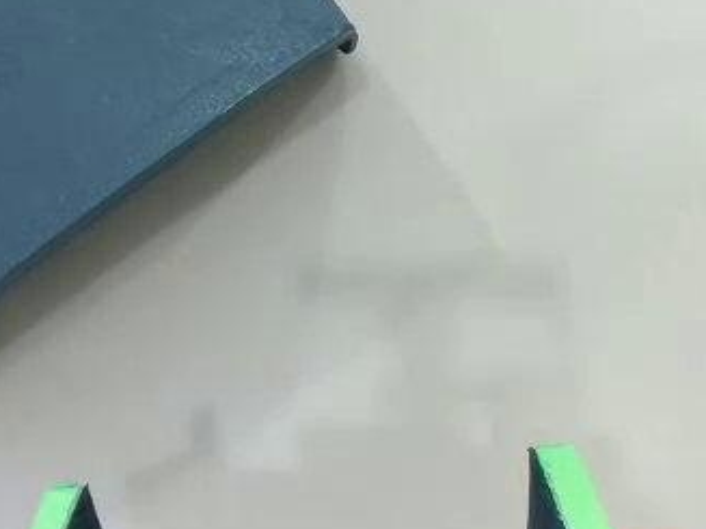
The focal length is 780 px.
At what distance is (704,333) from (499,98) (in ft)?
0.332

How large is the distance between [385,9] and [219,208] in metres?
0.087

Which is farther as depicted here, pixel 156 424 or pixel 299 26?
pixel 156 424

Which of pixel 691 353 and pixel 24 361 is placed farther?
pixel 24 361

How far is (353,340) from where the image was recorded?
246mm

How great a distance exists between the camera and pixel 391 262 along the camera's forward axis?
0.247 meters

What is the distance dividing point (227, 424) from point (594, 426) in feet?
0.384

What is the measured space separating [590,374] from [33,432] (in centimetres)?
18.8

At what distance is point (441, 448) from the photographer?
24.0cm

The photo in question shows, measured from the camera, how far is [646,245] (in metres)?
0.239

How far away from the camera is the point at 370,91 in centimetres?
25.3

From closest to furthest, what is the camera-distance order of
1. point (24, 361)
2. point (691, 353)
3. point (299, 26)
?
1. point (299, 26)
2. point (691, 353)
3. point (24, 361)

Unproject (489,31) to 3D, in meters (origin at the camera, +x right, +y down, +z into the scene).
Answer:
(0.046, -0.077, 0.251)

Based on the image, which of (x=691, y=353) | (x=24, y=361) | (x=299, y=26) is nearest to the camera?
(x=299, y=26)

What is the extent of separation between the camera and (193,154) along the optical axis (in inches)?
10.11

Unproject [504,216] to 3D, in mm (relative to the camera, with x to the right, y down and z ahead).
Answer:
(48, -15, 245)

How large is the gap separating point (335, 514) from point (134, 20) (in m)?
0.160

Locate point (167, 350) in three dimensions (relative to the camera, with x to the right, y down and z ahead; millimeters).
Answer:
(-61, 28, 251)

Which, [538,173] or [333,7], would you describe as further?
[538,173]

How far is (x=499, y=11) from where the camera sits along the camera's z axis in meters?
0.251

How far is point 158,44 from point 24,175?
4.9cm

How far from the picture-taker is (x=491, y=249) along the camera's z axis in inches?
9.62

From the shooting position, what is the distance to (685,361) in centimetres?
23.5
